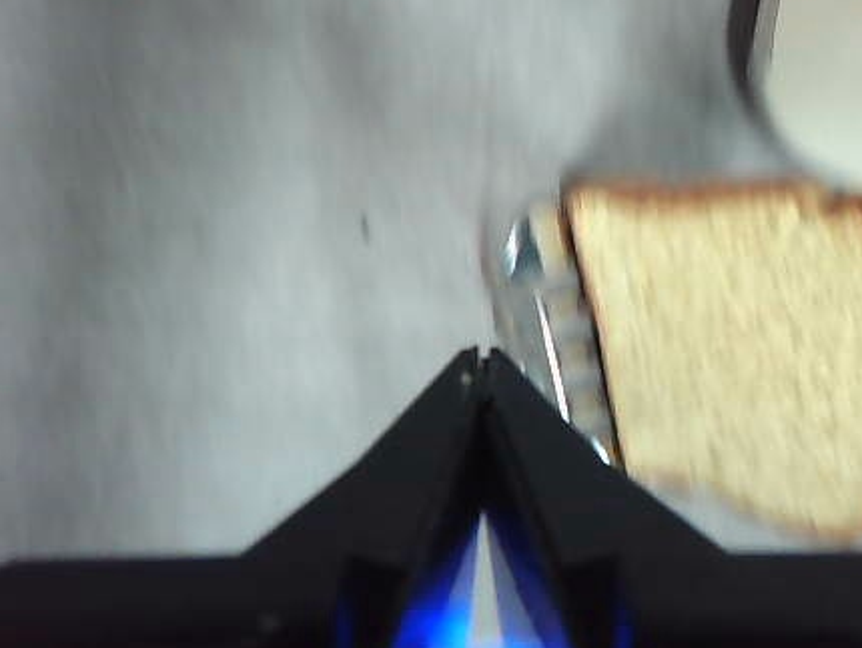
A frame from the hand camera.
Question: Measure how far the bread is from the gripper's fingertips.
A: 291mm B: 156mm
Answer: B

